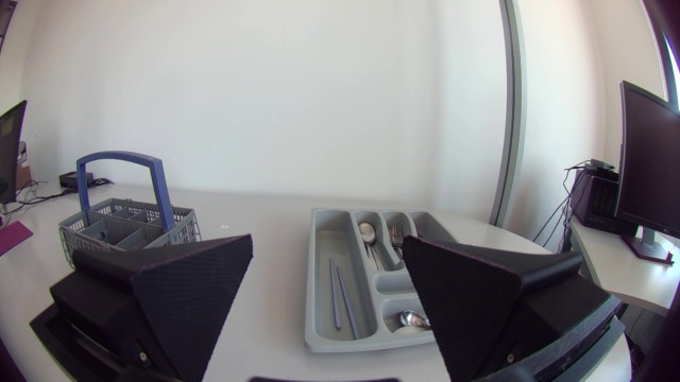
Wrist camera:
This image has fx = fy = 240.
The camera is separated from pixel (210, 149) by 78 cm.
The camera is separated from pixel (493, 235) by 54 cm.
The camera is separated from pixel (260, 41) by 70 cm.
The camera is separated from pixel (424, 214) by 55 cm.
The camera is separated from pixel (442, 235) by 46 cm.
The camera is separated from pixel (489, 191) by 84 cm.
